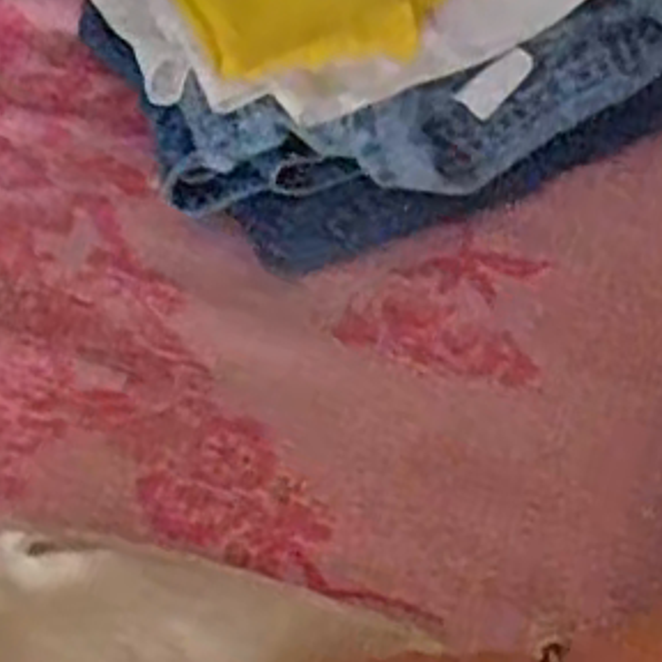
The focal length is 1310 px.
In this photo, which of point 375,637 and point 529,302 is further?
point 529,302

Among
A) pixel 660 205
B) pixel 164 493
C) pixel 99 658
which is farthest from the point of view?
pixel 660 205

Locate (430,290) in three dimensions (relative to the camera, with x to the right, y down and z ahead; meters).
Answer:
(0.039, -0.016, 0.510)

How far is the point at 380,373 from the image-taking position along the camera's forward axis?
1.613ft

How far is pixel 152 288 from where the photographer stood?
0.531 meters

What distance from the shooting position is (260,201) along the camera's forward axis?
51.8 cm

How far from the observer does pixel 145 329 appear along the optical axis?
517 mm

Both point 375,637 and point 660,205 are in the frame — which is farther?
point 660,205

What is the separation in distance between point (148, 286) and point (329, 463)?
4.55 inches

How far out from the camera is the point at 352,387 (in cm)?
48.9

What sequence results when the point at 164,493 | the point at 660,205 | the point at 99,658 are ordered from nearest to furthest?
the point at 99,658 < the point at 164,493 < the point at 660,205

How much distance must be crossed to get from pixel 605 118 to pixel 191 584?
25.1 cm

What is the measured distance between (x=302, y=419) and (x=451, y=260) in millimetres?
89

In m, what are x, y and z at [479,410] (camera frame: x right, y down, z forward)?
(0.054, 0.029, 0.480)

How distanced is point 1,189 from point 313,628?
267mm

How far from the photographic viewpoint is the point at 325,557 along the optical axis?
1.469 ft

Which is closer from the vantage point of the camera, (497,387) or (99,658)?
(99,658)

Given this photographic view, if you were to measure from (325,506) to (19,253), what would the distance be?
0.181m

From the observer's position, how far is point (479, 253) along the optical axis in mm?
513

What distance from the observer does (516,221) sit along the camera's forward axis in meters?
0.515

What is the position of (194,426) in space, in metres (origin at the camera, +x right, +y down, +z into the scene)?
(-0.050, 0.035, 0.485)

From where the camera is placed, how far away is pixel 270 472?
18.43 inches

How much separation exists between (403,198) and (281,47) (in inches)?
2.96
